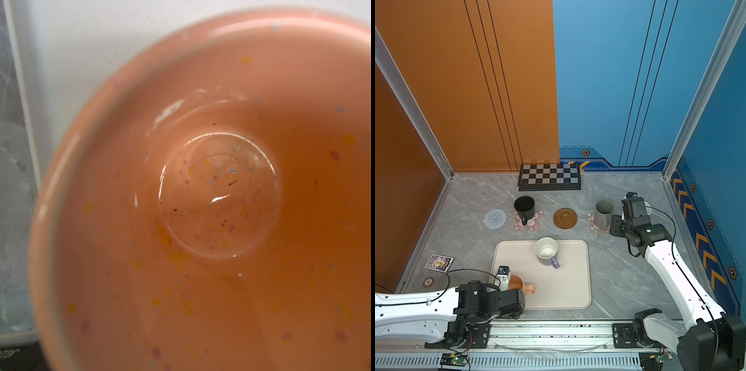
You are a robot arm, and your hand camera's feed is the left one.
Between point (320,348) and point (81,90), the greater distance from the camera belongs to point (81,90).
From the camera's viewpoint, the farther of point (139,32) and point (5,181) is point (5,181).
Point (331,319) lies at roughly 6.9 cm from the camera.
